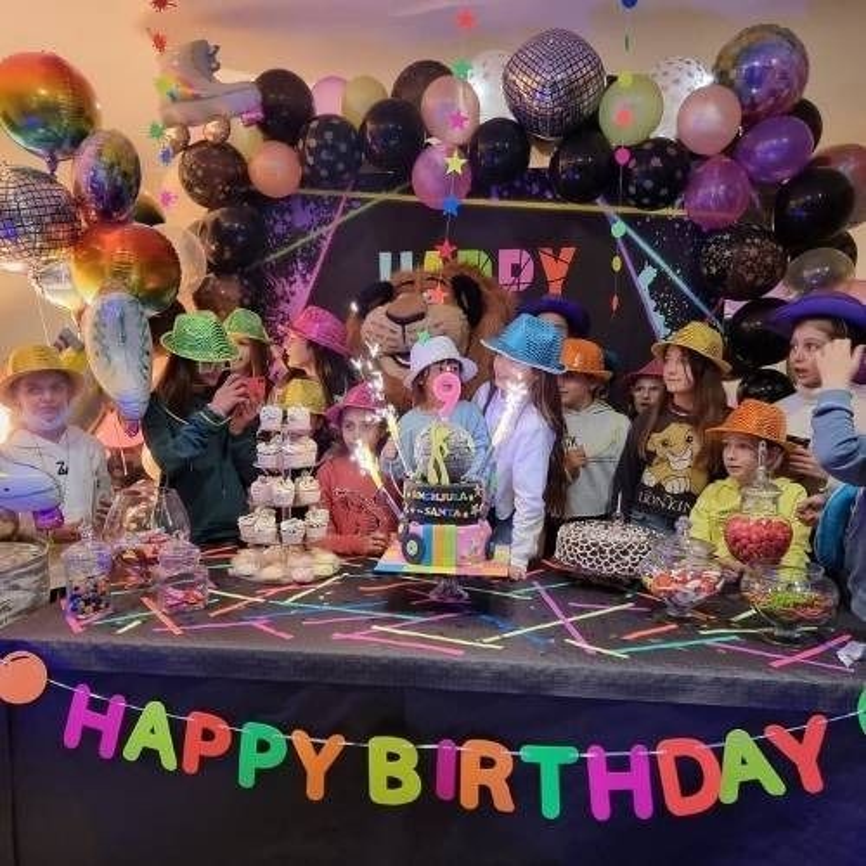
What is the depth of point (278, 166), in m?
3.461
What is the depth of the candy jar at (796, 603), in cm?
190.5
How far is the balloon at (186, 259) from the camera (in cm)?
345.9
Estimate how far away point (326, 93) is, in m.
3.514
